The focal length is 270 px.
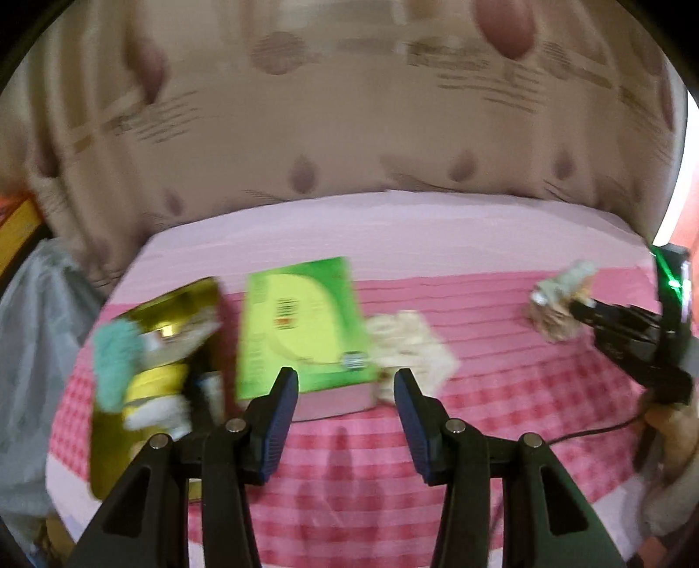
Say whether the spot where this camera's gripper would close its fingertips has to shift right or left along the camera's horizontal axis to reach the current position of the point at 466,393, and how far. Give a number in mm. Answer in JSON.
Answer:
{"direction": "right", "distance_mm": 106}

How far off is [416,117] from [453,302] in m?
0.296

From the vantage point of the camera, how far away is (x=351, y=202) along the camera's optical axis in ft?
1.450

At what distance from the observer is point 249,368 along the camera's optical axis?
0.174 m

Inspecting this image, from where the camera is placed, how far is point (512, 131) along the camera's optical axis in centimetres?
29.6

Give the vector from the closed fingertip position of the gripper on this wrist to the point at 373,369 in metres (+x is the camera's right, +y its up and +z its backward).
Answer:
(0.019, -0.010, -0.041)

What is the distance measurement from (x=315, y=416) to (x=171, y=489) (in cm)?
15.8

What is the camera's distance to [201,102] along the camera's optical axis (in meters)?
0.296

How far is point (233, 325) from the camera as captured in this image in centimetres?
27.2

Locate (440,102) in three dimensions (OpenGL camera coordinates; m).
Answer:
(0.142, 0.296, -0.298)

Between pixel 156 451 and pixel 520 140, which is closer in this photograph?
pixel 156 451

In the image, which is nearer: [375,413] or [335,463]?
[335,463]

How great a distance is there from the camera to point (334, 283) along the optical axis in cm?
22.4

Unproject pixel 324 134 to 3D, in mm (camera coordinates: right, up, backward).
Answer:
(-33, 277, -382)

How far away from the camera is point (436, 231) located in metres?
0.366

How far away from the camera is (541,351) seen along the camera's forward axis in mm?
218

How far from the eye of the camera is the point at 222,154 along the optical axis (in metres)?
0.388

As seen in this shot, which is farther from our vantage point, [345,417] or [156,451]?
[345,417]

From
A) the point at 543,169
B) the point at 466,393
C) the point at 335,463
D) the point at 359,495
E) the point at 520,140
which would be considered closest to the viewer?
the point at 359,495

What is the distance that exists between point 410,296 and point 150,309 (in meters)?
0.316

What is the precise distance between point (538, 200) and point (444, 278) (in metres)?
0.352

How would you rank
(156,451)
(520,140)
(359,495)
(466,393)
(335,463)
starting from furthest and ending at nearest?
(520,140)
(466,393)
(335,463)
(359,495)
(156,451)

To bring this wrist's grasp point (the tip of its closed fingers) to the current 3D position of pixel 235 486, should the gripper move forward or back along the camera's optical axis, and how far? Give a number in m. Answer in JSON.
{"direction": "back", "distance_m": 0.080}

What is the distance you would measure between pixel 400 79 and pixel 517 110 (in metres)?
0.182

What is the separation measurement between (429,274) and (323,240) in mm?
159

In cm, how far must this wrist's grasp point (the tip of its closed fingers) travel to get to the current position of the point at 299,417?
9.7

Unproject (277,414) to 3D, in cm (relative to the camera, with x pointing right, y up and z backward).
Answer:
(-2.3, -3.9, -8.3)
